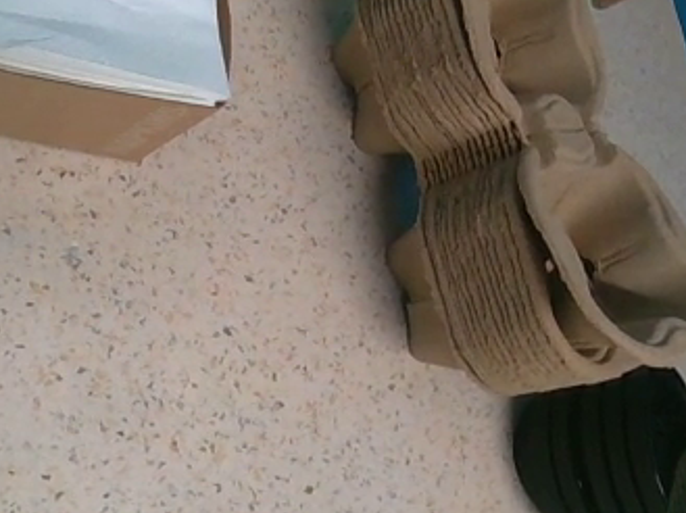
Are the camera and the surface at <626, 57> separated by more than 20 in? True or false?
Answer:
True.
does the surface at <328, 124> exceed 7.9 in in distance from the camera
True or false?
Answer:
True.
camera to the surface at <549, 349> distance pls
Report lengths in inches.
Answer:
Approx. 13.2 in.
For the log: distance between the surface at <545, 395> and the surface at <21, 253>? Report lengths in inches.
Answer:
Approx. 11.2 in.
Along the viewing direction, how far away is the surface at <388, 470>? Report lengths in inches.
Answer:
Approx. 14.9 in.
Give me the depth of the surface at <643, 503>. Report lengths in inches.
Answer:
Approx. 15.8 in.
